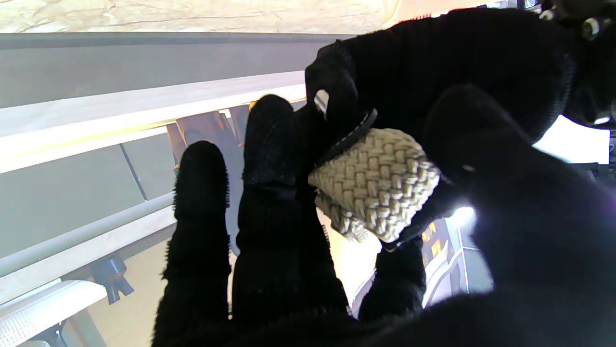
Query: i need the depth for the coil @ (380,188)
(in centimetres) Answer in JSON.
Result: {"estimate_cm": 9.8}
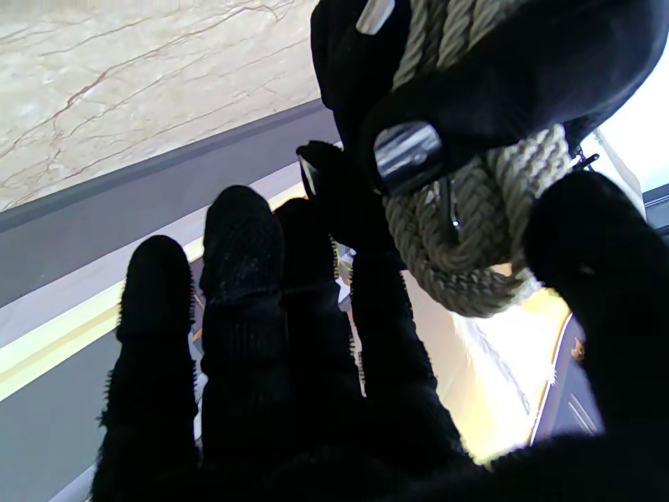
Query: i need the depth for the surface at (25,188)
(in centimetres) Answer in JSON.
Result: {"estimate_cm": 33.7}
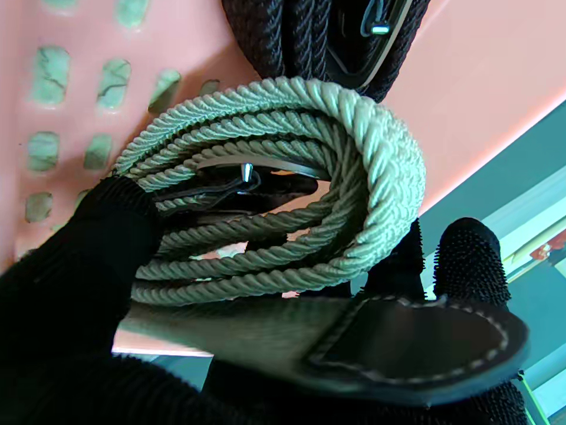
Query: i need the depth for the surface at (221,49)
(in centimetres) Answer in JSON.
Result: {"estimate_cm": 11.6}
